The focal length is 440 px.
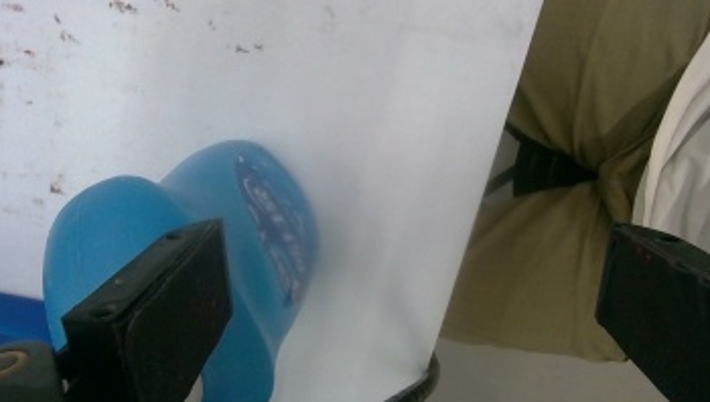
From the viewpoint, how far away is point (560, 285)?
15.11 inches

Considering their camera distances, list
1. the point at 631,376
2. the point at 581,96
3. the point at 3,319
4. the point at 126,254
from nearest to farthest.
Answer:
1. the point at 126,254
2. the point at 3,319
3. the point at 581,96
4. the point at 631,376

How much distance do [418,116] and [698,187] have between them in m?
0.229

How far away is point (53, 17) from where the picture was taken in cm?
24.5

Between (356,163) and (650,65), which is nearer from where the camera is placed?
(356,163)

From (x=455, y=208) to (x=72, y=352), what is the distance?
0.755 ft

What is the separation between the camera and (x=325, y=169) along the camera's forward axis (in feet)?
0.863

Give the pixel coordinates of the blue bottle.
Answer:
(234, 262)

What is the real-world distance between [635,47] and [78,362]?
40.4 centimetres

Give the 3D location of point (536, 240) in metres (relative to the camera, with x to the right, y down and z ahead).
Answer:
(0.166, 0.036, 0.396)

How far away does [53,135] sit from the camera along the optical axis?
25.8 cm

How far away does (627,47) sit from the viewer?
339 millimetres

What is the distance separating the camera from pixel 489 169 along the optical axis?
264 mm

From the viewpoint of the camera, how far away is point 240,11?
0.245 meters

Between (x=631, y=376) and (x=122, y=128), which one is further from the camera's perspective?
(x=631, y=376)

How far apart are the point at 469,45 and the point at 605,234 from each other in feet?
0.778

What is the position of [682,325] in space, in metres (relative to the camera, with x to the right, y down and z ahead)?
(0.056, 0.021, 0.072)

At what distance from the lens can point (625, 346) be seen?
3.45 inches
